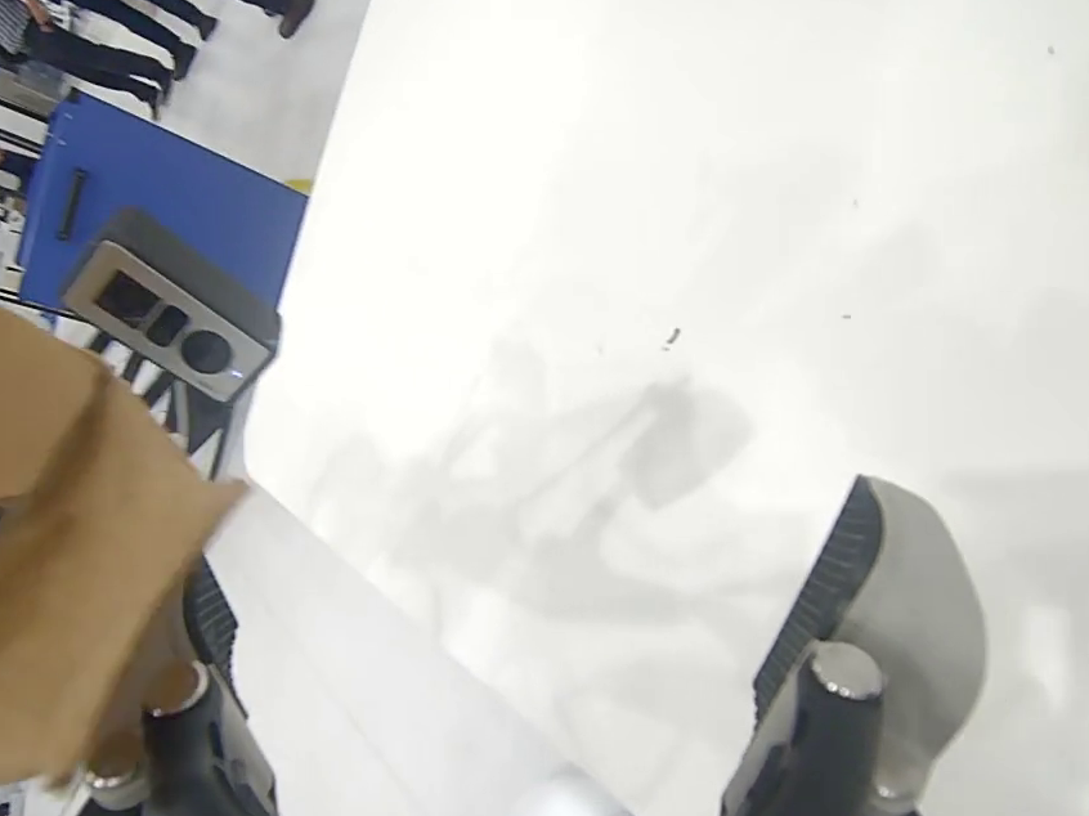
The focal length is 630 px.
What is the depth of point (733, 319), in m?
0.274
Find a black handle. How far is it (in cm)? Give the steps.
Position in the image: (77, 180)
Edges: (60, 241), (82, 168)
Size in the image = √((82 − 60)² + (241 − 168)²) = 76 px
Real size ≈ 14.4 cm
Distance = focal length × real size / size in the image = 630 × 14.4 / 76 = 119.4 cm
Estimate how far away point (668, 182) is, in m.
0.311
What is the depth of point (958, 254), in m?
0.216
